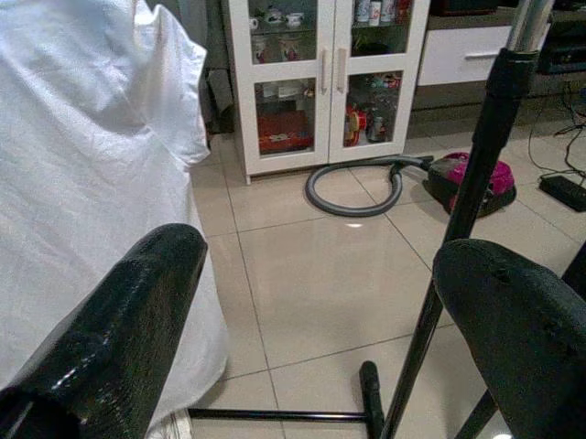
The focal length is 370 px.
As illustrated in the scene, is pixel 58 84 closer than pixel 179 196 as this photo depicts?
Yes

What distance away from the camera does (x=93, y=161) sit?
387 millimetres

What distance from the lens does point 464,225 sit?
362 mm

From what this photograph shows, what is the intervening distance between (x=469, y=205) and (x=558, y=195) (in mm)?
1225

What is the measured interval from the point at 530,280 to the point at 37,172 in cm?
42.2

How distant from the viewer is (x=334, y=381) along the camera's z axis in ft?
2.712

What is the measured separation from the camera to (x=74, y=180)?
38.6 cm

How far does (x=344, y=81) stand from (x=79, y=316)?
1373mm

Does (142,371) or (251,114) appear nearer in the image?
(142,371)

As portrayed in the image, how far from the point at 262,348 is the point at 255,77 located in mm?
875

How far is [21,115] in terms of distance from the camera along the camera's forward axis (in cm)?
33.6

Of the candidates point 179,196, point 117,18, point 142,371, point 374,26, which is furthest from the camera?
point 374,26

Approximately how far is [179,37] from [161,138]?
0.108m

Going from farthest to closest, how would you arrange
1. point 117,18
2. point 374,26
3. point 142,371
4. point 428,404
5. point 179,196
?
point 374,26
point 428,404
point 179,196
point 117,18
point 142,371

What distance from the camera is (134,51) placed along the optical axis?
35.1cm

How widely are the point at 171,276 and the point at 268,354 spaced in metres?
0.870

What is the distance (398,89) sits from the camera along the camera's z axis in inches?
53.95

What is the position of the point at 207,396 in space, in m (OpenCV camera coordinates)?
(-0.189, 0.398, 0.815)

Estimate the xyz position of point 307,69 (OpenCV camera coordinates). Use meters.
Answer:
(0.048, -0.504, 1.279)

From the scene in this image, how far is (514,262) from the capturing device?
0.079m

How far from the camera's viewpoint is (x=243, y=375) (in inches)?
33.47

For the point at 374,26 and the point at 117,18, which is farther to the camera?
the point at 374,26

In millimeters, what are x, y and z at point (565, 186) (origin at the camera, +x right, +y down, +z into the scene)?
(963, -105, 1310)
